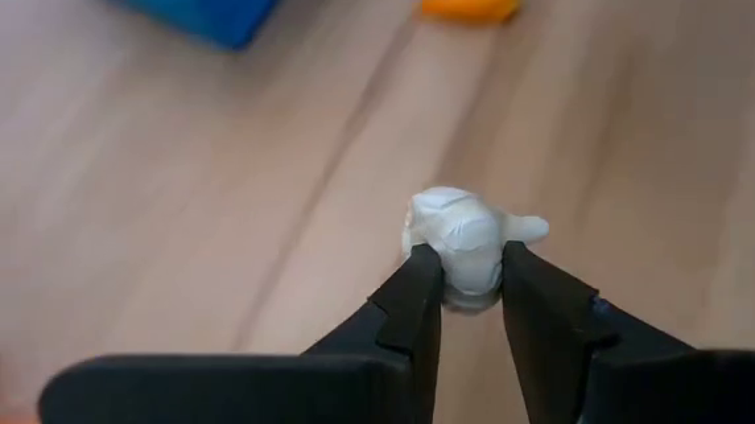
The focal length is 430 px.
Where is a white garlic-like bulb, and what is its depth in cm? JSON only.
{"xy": [454, 230], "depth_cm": 10.6}
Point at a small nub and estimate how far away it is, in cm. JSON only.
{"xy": [529, 229], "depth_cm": 12.4}
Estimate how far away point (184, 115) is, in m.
0.197
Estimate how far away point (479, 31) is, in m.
0.225
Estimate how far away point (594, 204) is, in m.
0.201
